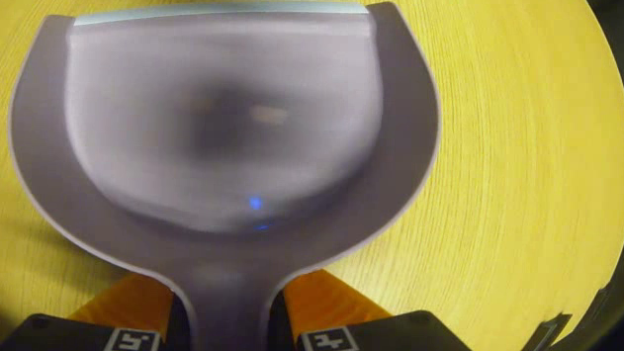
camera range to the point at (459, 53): 193 millimetres
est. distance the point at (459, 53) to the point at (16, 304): 342 millimetres
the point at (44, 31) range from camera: 108 millimetres
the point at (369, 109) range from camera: 166 millimetres
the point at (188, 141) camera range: 146 millimetres
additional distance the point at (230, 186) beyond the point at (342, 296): 39 millimetres
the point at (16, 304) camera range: 114 millimetres
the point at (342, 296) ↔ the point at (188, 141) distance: 107 millimetres
